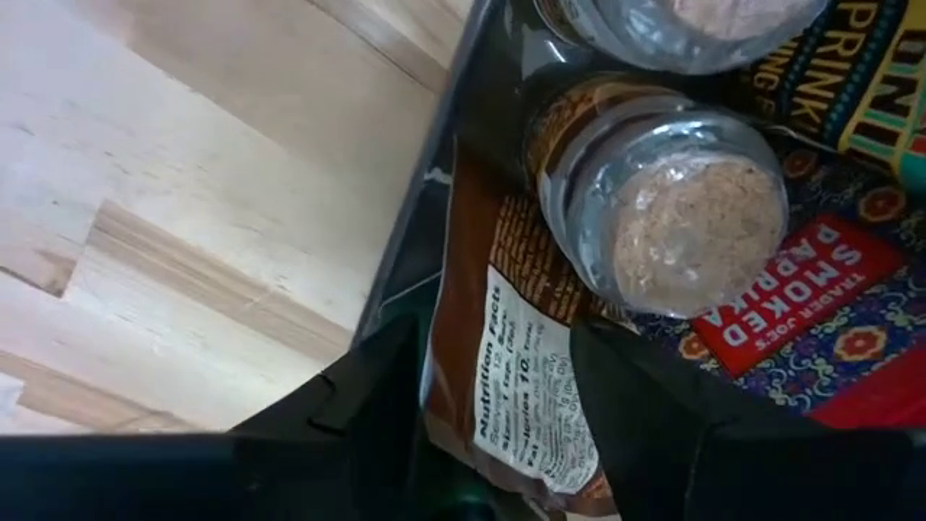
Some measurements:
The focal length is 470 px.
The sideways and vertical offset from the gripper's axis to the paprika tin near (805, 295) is 54 millimetres to the right and 19 millimetres up.
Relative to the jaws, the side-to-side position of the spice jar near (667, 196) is 22 millimetres to the right.
